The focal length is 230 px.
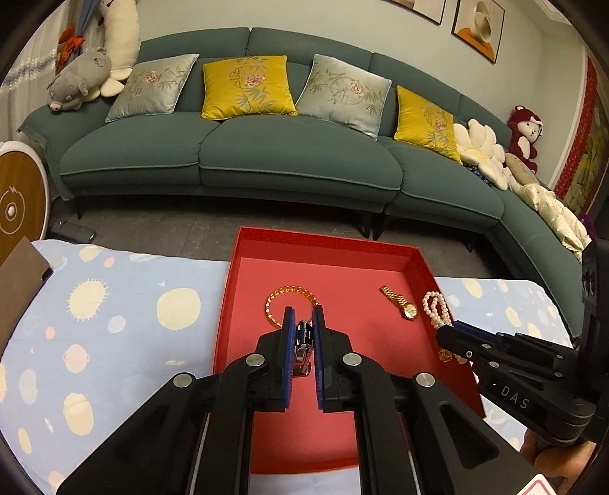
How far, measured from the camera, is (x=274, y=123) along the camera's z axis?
31.07 inches

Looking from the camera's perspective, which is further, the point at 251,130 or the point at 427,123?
the point at 427,123

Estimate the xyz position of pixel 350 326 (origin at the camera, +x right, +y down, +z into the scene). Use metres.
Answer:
(0.049, 0.078, 0.251)

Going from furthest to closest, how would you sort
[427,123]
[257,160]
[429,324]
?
[427,123] > [257,160] > [429,324]

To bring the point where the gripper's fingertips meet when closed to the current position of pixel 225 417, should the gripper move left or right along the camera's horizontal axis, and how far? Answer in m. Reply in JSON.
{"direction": "left", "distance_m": 0.022}

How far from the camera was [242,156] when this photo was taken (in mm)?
659

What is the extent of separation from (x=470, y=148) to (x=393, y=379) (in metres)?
1.55

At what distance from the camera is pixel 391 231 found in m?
1.11

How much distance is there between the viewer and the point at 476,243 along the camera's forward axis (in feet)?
3.95

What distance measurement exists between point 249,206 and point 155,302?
2.830 feet

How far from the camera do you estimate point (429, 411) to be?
0.05m

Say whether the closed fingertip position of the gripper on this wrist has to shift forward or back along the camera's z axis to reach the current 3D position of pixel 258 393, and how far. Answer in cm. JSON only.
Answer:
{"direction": "back", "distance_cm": 6.2}

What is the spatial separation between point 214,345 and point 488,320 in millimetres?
396

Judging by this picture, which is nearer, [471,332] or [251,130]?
[471,332]

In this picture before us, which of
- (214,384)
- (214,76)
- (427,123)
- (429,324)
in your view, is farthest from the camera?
(427,123)

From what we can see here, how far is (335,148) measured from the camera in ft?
2.42

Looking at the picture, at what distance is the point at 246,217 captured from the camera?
975 mm

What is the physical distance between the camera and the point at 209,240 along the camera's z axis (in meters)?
0.84

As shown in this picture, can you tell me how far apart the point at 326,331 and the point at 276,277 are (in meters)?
0.19

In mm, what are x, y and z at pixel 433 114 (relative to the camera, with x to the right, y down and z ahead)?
(690, -763, 972)

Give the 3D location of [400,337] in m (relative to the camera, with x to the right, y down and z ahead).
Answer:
(0.112, 0.095, 0.250)

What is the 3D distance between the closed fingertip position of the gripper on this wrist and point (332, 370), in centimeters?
5.4

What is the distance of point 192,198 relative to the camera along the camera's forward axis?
100.5cm

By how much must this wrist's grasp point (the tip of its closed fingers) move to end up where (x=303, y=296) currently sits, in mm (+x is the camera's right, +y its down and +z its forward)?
(-2, 11, 136)

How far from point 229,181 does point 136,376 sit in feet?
2.13

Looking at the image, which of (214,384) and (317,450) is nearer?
(214,384)

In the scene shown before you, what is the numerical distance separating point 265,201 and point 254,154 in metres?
0.42
